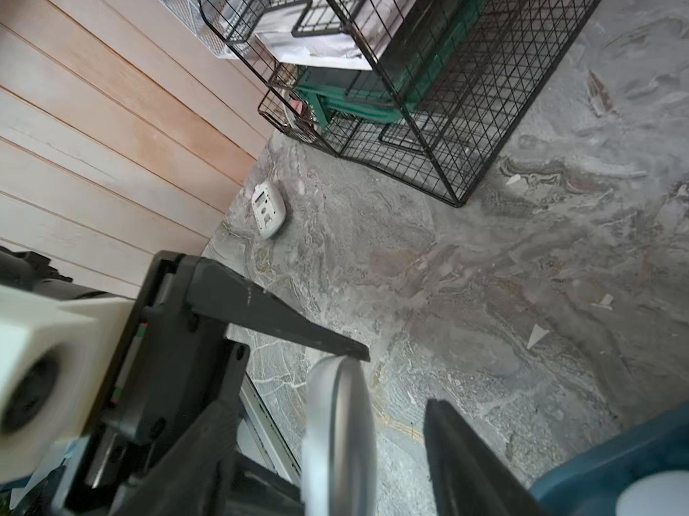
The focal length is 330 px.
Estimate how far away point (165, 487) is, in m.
0.065
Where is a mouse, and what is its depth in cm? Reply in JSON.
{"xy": [339, 438], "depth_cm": 9.7}
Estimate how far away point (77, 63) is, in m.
0.517
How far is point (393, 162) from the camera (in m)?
0.408
